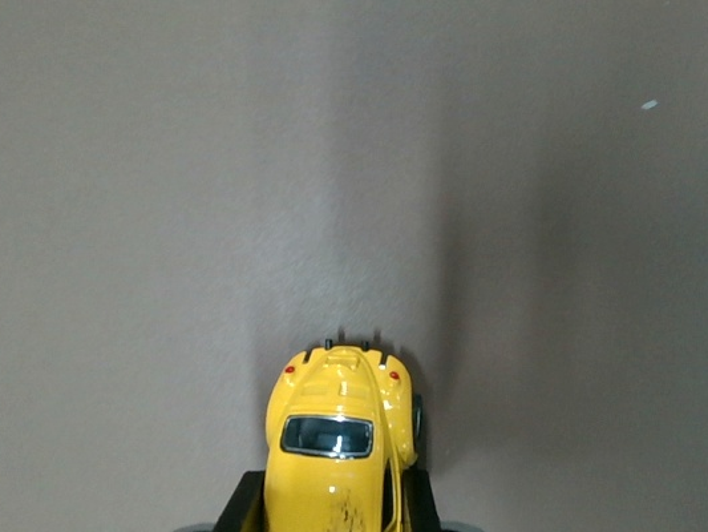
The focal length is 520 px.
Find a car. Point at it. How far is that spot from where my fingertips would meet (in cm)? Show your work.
Where the fingertips would meet: at (334, 498), depth ≈ 16.4 cm
Car: at (336, 438), depth ≈ 14.4 cm
Ahead = object depth - fingertip depth = 14.4 - 16.4 = -2.0 cm
Right of the fingertips ≈ 0.2 cm
Down from the fingertips ≈ -2.5 cm
Distance = sqrt(ahead^2 + right^2 + down^2) = sqrt((-2.0)^2 + 0.2^2 + (-2.5)^2) = 3.2 cm
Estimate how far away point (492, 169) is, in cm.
15.3
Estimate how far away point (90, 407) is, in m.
0.17
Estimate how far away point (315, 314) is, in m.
0.17
